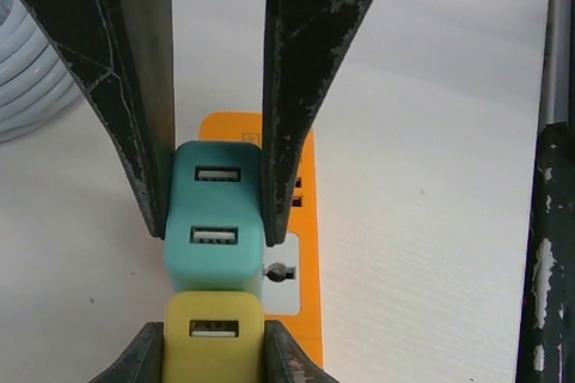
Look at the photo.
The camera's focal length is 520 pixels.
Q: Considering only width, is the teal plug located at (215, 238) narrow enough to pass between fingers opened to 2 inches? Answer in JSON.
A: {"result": true}
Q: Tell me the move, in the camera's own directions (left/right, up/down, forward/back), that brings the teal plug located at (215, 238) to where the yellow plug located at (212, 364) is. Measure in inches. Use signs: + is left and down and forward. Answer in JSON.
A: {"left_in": 0.0, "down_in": 1.2, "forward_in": -0.3}
